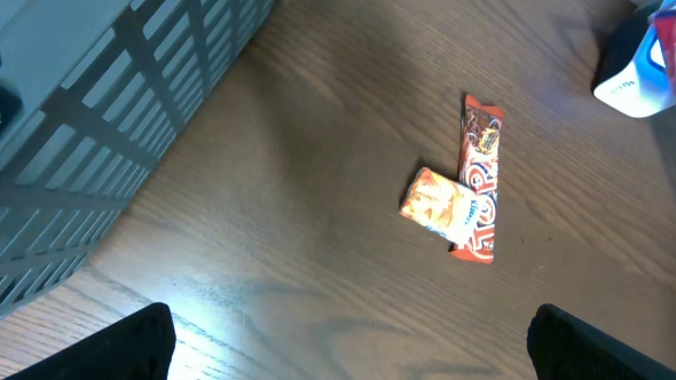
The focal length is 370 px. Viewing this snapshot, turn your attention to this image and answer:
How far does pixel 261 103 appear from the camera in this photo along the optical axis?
370mm

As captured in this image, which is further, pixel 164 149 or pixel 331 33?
pixel 331 33

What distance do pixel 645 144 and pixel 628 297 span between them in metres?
0.204

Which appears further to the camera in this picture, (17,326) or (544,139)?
(544,139)

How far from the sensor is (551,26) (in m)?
0.466

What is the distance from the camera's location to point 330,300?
36.6 centimetres

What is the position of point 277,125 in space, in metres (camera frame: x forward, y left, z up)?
(0.372, 0.059, 0.064)

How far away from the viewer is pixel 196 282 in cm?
34.0

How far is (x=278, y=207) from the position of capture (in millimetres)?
364

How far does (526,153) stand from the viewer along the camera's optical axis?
437 millimetres

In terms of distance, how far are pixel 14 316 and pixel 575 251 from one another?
56.7 centimetres

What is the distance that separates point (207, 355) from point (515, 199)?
0.363 meters

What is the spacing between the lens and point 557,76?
460 millimetres

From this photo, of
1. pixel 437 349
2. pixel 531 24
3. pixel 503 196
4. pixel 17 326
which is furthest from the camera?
pixel 531 24

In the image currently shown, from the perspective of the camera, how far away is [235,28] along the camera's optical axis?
289 mm

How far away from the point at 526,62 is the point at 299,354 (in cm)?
42.5

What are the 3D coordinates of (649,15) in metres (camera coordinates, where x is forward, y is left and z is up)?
(0.423, -0.366, 0.205)

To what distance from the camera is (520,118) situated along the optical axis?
44.0 cm

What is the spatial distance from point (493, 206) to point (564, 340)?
337mm

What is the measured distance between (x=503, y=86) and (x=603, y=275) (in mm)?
264

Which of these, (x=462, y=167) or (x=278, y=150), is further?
(x=462, y=167)

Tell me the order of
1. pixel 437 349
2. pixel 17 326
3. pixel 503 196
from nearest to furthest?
pixel 17 326 → pixel 437 349 → pixel 503 196

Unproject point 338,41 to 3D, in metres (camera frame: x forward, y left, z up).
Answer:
(0.396, -0.001, 0.158)
